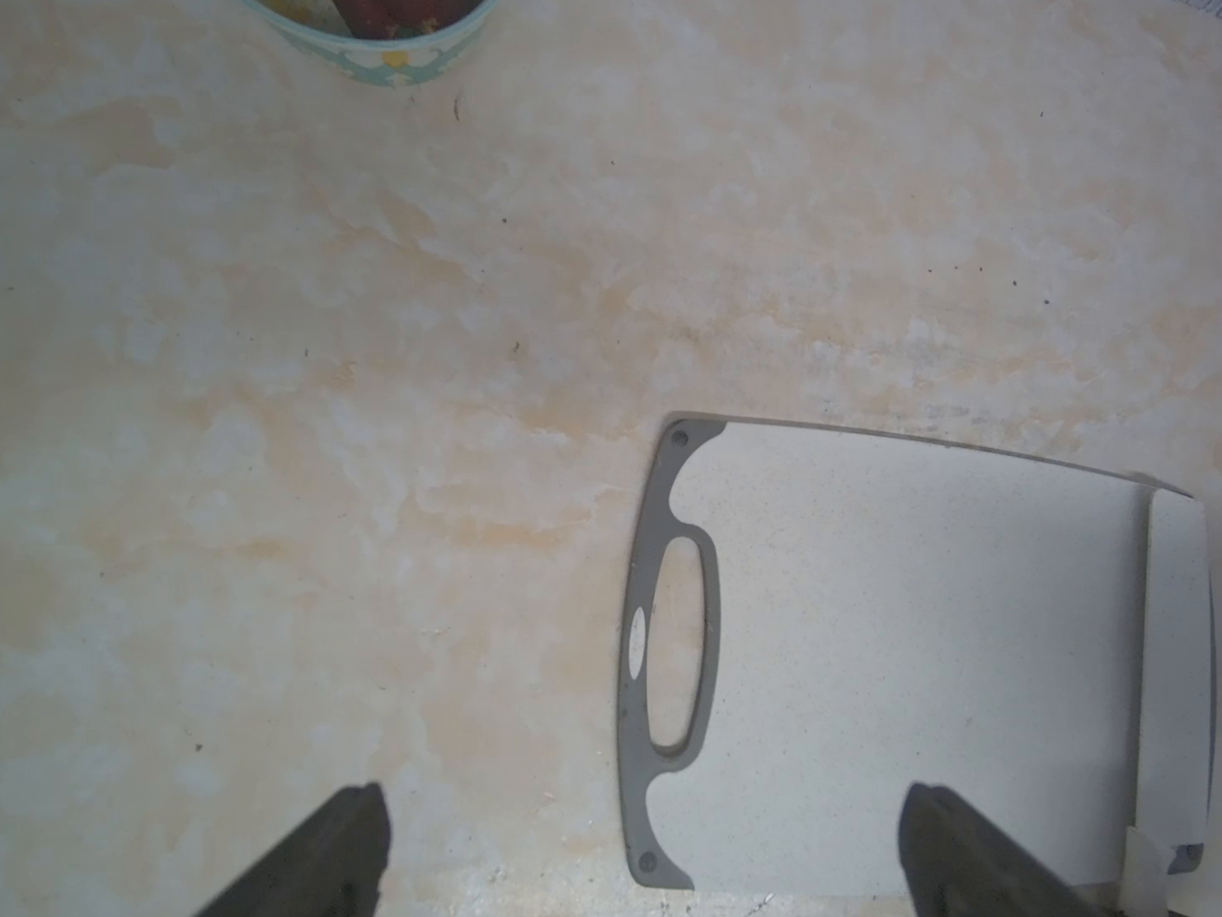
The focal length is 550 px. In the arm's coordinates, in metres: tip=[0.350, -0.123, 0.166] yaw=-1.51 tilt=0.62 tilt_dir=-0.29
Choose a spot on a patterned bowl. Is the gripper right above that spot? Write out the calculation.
Patterned bowl: pixel (382, 50)
Going straight down, the gripper lands at: (542, 642)
Error right in the image ≈ -0.063 m
Error up in the image ≈ 0.203 m
Image right, in the arm's axes = (cos(yaw), sin(yaw)) = (cos(-1.51), sin(-1.51)) = (0.061, -0.998)
Image up, in the arm's axes = (-sin(yaw), cos(yaw)) = (0.998, 0.061)
Move = error right * image right + error up * image up = -0.063 * (0.061, -0.998) + 0.203 * (0.998, 0.061) = (0.199, 0.075) m
Target = tip + move = (0.350, -0.123) + (0.199, 0.075) = (0.549, -0.048) m
Distance to move = sqrt(0.199^2 + 0.075^2) = 0.213 m
Lined up (within 0.02 m)? 0.213 >= 0.02, so no
